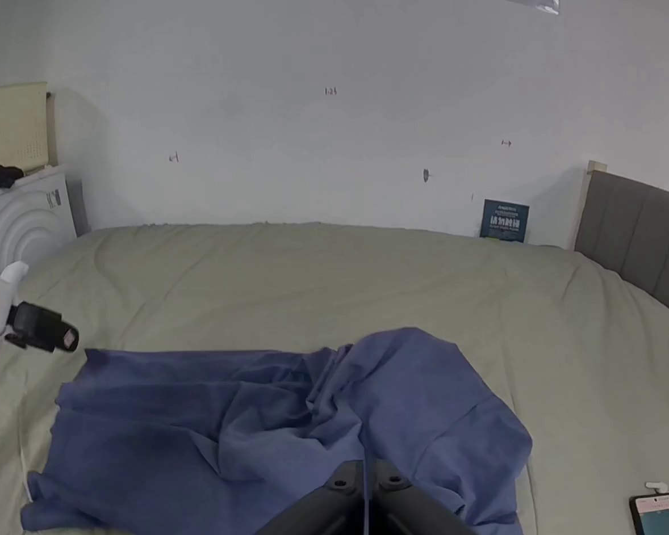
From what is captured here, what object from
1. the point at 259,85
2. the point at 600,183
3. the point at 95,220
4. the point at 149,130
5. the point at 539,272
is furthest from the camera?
the point at 95,220

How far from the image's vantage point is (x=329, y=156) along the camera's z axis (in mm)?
1110

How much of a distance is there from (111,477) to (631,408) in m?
0.654

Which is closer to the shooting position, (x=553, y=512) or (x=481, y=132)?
(x=553, y=512)

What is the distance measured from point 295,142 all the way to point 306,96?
6.71 inches

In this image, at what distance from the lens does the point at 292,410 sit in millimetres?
321

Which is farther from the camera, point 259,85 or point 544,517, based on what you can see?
point 259,85

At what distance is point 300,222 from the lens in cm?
121.4

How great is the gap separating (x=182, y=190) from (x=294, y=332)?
1047 mm

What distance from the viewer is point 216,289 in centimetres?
61.7

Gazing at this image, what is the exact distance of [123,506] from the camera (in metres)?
0.207

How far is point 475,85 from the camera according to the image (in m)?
0.931

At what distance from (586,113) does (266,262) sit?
1205 millimetres

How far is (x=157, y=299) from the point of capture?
58.2cm

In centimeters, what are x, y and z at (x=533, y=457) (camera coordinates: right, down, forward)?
(21.2, 19.6, 25.6)

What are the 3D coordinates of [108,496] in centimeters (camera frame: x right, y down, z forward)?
(-23.4, 20.8, 21.2)

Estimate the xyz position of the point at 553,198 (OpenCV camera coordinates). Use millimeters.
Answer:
(794, -290, 1003)

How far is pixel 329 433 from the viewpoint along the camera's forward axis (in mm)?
270

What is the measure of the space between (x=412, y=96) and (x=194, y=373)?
1.035 metres

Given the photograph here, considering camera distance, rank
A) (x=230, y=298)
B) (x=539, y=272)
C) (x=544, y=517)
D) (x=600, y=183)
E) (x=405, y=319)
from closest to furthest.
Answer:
(x=544, y=517) → (x=405, y=319) → (x=230, y=298) → (x=539, y=272) → (x=600, y=183)

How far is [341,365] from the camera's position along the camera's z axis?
0.337 meters

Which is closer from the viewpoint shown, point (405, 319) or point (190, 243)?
point (405, 319)

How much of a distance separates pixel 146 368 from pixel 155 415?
97mm
